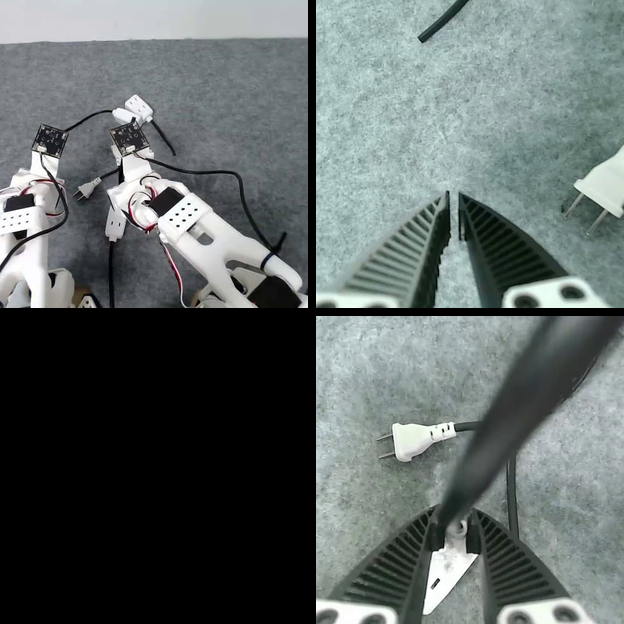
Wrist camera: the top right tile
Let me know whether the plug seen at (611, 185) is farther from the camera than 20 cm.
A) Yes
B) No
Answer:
B)
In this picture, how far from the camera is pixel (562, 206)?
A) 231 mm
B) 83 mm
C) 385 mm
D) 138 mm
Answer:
D)
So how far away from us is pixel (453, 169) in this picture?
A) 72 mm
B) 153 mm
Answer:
B)
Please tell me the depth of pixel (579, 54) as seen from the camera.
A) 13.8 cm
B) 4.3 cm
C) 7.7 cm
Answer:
A)
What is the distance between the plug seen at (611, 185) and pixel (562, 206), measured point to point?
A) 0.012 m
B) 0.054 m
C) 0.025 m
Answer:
C)
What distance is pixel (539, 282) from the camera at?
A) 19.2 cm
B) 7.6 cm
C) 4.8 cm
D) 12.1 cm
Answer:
B)
